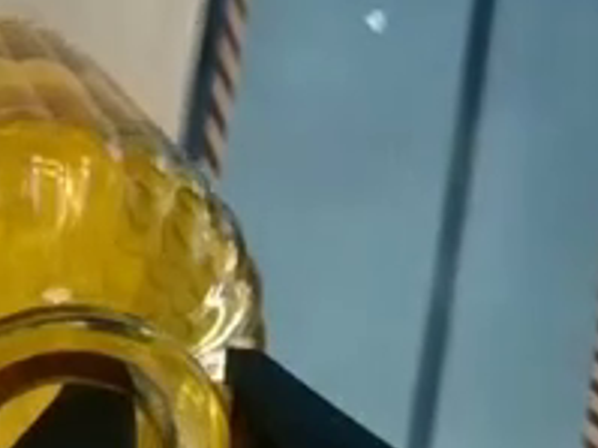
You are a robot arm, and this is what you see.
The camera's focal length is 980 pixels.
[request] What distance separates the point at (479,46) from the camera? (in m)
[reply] 1.944
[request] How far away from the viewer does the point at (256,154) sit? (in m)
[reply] 1.555
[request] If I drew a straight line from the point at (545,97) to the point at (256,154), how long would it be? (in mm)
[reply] 775
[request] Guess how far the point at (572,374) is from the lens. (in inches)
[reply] 84.9
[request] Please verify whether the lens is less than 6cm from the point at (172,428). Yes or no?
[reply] No.
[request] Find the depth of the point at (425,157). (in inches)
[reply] 72.2
